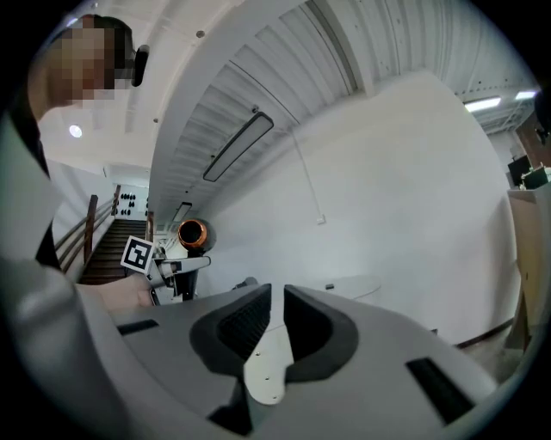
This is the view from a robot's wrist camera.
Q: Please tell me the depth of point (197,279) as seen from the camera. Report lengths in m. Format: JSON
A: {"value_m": 3.1}
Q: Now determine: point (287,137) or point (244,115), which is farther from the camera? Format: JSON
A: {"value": "point (287,137)"}
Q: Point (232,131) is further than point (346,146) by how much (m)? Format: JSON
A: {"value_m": 0.3}
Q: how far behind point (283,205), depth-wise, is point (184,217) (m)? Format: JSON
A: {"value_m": 1.8}
